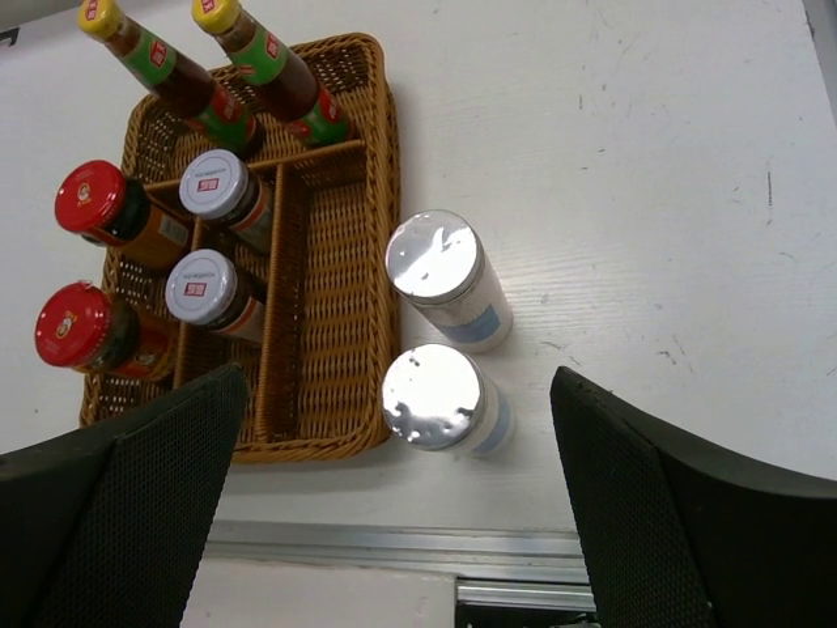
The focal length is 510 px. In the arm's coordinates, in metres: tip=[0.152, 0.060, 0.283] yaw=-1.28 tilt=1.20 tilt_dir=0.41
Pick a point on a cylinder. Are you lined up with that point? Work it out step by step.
Cylinder: at (440, 268)
Going straight down, the gripper lands at: (486, 426)
Gap right in the picture ~ -0.021 m
Gap up in the picture ~ 0.089 m
Picture right, in the arm's axes = (cos(yaw), sin(yaw)) = (cos(-1.28), sin(-1.28)) = (0.287, -0.958)
Picture up, in the arm's axes = (-sin(yaw), cos(yaw)) = (0.958, 0.287)
Move = gap right * picture right + gap up * picture up = -0.021 * (0.287, -0.958) + 0.089 * (0.958, 0.287) = (0.079, 0.046) m
Target = tip + move = (0.152, 0.060) + (0.079, 0.046) = (0.231, 0.106) m
Distance to move = sqrt(0.079**2 + 0.046**2) = 0.091 m
Lined up (within 0.02 m)? 0.091 >= 0.02, so no
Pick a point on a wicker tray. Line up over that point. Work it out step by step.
Wicker tray: at (330, 347)
Going straight down, the gripper lands at: (486, 426)
Gap right in the picture ~ -0.160 m
Gap up in the picture ~ 0.084 m
Picture right, in the arm's axes = (cos(yaw), sin(yaw)) = (cos(-1.28), sin(-1.28)) = (0.287, -0.958)
Picture up, in the arm's axes = (-sin(yaw), cos(yaw)) = (0.958, 0.287)
Move = gap right * picture right + gap up * picture up = -0.160 * (0.287, -0.958) + 0.084 * (0.958, 0.287) = (0.035, 0.177) m
Target = tip + move = (0.152, 0.060) + (0.035, 0.177) = (0.187, 0.237) m
Distance to move = sqrt(0.035**2 + 0.177**2) = 0.180 m
Already lined up (within 0.02 m)? 0.180 >= 0.02, so no
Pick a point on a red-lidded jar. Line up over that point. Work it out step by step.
Red-lidded jar: at (88, 330)
Going straight down, the gripper lands at: (486, 426)
Gap right in the picture ~ -0.289 m
Gap up in the picture ~ 0.073 m
Picture right, in the arm's axes = (cos(yaw), sin(yaw)) = (cos(-1.28), sin(-1.28)) = (0.287, -0.958)
Picture up, in the arm's axes = (-sin(yaw), cos(yaw)) = (0.958, 0.287)
Move = gap right * picture right + gap up * picture up = -0.289 * (0.287, -0.958) + 0.073 * (0.958, 0.287) = (-0.013, 0.298) m
Target = tip + move = (0.152, 0.060) + (-0.013, 0.298) = (0.139, 0.358) m
Distance to move = sqrt((-0.013)**2 + 0.298**2) = 0.298 m
Already lined up (within 0.02 m)? 0.298 >= 0.02, so no
